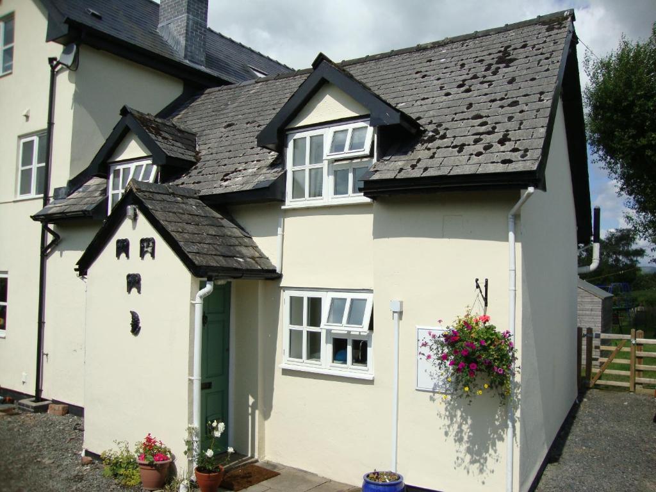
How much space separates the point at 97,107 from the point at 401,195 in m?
8.38

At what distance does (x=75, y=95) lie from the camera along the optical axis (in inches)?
472

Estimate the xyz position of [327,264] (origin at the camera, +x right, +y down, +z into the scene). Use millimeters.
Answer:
(-5, 295, 8422)

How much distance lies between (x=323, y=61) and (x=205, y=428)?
6.16m

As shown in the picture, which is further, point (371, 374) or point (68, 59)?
point (68, 59)

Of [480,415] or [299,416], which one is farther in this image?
[299,416]

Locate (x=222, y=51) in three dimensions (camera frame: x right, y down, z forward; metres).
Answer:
(-3.47, -6.40, 17.73)

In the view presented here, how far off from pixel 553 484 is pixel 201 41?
1411 cm

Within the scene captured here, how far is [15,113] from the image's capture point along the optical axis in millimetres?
13297

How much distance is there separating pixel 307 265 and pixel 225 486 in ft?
11.3

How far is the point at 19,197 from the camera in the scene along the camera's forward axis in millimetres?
13211

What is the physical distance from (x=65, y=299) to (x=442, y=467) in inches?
349

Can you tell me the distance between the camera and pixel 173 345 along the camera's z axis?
7789 mm

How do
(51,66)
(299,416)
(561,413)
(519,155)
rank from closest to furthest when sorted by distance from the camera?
1. (519,155)
2. (299,416)
3. (561,413)
4. (51,66)

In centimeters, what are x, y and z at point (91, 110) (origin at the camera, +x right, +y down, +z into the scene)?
(-539, -309, 1227)

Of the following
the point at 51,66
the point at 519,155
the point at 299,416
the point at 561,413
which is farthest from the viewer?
the point at 51,66

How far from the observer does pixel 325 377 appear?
8.21 metres

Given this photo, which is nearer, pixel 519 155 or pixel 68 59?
pixel 519 155

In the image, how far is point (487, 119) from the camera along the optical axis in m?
7.73

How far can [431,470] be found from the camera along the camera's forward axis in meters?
7.14

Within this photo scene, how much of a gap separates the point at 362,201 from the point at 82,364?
7.25 metres

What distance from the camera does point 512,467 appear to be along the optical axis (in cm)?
664

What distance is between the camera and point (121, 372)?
27.6ft
